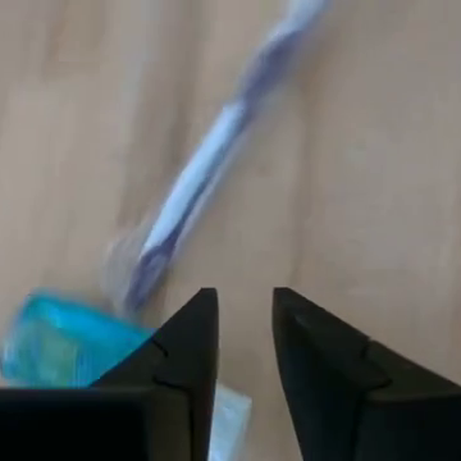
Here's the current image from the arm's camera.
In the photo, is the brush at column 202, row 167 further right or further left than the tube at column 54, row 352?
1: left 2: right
2
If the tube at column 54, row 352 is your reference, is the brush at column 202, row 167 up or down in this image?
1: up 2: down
1
